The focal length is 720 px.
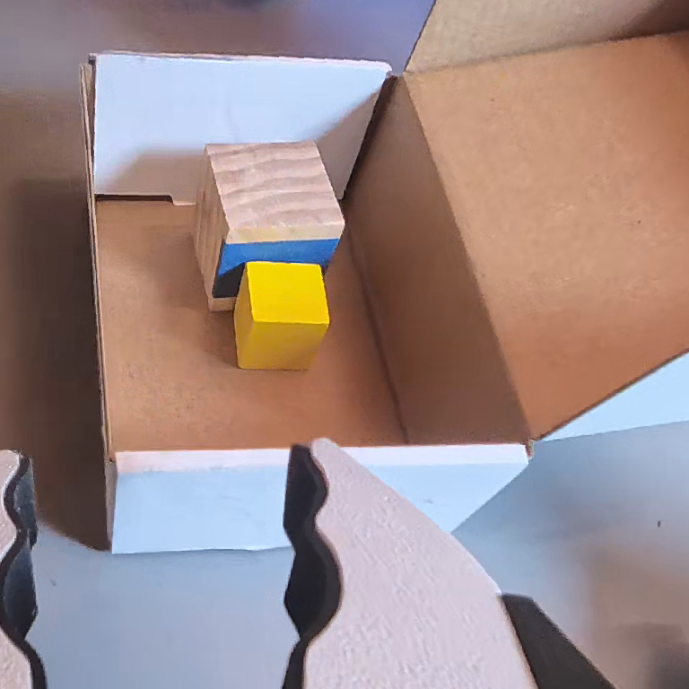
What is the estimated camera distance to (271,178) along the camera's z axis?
9.99 inches

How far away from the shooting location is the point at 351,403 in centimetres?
25.6

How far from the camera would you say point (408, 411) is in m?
0.254

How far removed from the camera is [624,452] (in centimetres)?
27.8

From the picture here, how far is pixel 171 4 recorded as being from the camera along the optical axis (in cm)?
37.3
